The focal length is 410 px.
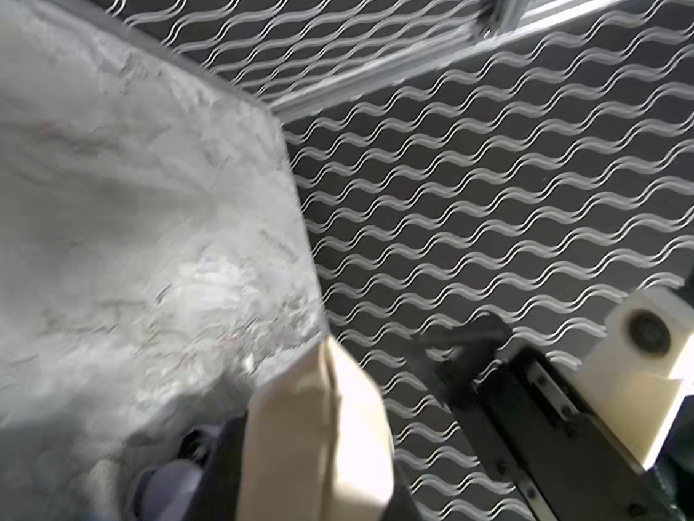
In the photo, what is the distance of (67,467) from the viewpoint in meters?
0.228

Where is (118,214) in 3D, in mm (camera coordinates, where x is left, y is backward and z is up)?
(175, -297, 34)

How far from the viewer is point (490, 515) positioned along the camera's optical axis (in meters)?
0.751

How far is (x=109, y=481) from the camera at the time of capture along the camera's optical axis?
0.253 metres

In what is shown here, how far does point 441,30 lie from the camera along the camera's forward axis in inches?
25.56

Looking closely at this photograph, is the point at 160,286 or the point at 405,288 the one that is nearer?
the point at 160,286

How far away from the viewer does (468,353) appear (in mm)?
293

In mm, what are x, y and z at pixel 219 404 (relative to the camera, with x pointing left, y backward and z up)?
(119, -384, -121)

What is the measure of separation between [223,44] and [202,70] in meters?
0.047

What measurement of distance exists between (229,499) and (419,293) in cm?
68.7

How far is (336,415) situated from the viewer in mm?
78

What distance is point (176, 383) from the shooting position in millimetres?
331

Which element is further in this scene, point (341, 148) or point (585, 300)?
point (341, 148)

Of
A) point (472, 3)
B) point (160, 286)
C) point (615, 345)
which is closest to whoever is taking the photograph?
point (615, 345)

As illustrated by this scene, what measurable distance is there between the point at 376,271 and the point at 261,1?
1.521ft

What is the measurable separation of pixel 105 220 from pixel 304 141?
0.535 metres

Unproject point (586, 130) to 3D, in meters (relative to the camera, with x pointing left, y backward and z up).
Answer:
(-0.371, -0.670, 0.195)

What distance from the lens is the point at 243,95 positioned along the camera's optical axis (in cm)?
57.9

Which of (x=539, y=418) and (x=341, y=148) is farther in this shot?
(x=341, y=148)

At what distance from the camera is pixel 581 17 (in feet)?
2.166

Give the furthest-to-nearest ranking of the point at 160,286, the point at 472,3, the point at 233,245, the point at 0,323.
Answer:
the point at 472,3 > the point at 233,245 > the point at 160,286 > the point at 0,323

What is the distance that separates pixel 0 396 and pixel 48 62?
201 mm
